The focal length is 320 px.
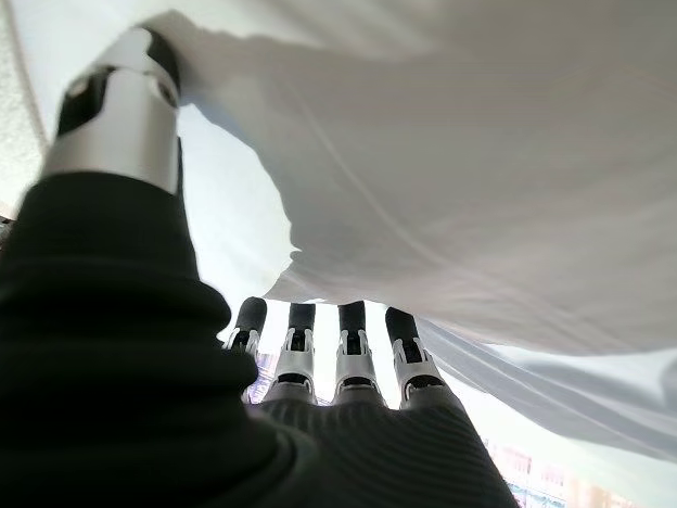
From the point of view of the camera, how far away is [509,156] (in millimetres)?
96

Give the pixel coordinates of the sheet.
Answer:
[450,154]

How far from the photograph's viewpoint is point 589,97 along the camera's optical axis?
0.08 m

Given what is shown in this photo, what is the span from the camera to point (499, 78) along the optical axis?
0.08 metres

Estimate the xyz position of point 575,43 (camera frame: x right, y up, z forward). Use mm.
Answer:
(49, 43, 70)

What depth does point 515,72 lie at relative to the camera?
0.08 meters

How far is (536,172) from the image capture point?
96 millimetres

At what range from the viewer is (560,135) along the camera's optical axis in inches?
3.40

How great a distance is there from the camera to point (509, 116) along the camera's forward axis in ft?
0.29

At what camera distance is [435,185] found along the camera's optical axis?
0.354 feet
